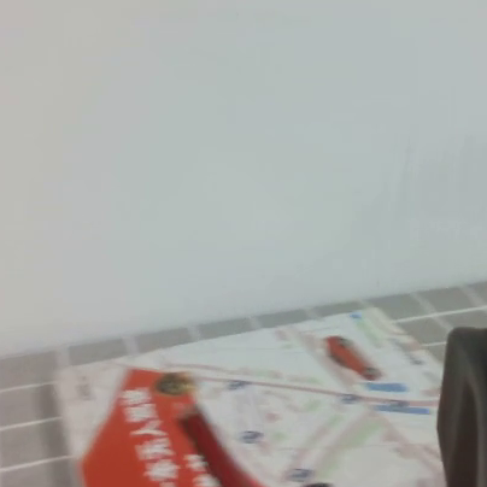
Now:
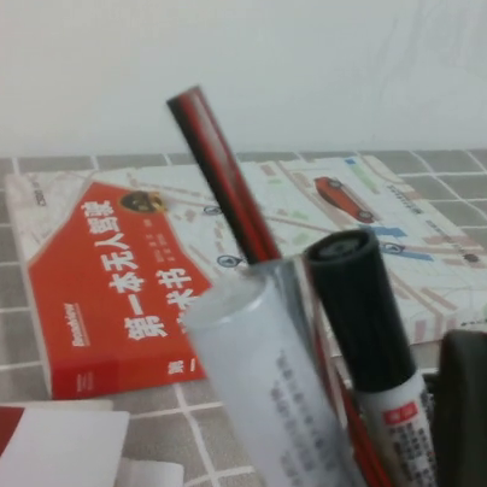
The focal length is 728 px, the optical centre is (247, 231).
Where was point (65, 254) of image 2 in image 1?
[109, 448]
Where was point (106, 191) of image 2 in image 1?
[142, 376]
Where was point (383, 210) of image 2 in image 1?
[386, 364]
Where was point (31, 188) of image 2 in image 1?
[79, 382]
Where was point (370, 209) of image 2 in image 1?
[374, 364]
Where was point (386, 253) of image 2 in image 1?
[390, 411]
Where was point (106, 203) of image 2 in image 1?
[142, 389]
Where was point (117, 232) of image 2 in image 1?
[152, 418]
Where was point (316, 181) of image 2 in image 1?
[325, 341]
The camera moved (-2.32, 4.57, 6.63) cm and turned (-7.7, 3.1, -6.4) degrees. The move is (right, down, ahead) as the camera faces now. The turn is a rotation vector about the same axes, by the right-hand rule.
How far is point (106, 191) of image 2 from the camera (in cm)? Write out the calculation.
In image 1: (142, 376)
Lens distortion: small
With the camera's turn undone = (142, 376) rotated by (7.7, -3.1, 6.4) degrees = (93, 263)
Disparity in y = 263 − 191 = 72 px
Pixels from centre = 263 − 231 = 32 px
Depth = (focal length × move down − pixels from centre × move ahead) ÷ disparity = (728 × 4.57 − 32 × 6.63) ÷ 72 = (3326.96 − 212.16) ÷ 72 = 3114.8 ÷ 72 = 43.3 cm
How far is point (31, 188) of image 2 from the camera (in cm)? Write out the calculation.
In image 1: (79, 382)
Lens distortion: small
With the camera's turn undone = (79, 382) rotated by (7.7, -3.1, 6.4) degrees = (30, 262)
Disparity in y = 262 − 188 = 74 px
Pixels from centre = 262 − 231 = 31 px
Depth = (focal length × move down − pixels from centre × move ahead) ÷ disparity = (728 × 4.57 − 31 × 6.63) ÷ 74 = (3326.96 − 205.53) ÷ 74 = 3121.43 ÷ 74 = 42.2 cm
